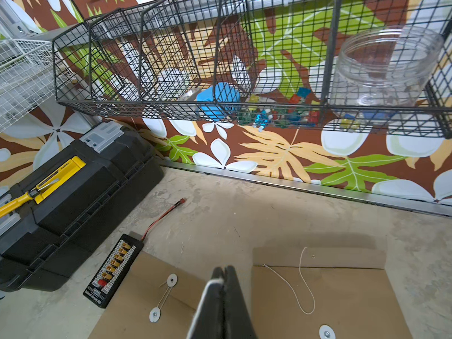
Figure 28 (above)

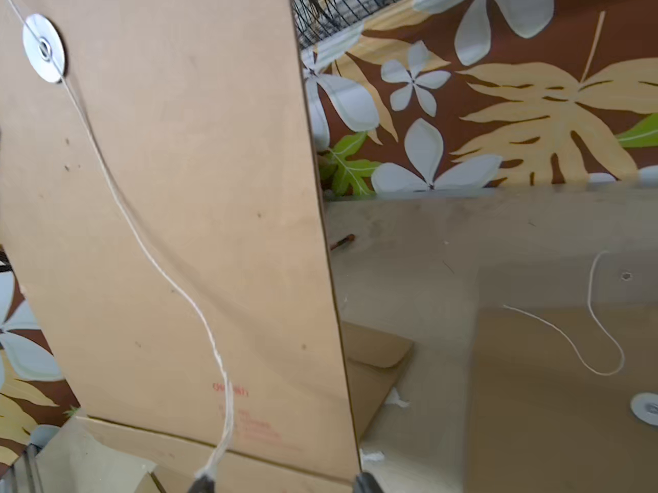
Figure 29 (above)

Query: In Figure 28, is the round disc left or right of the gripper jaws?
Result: left
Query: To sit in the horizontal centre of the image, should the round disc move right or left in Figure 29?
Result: left
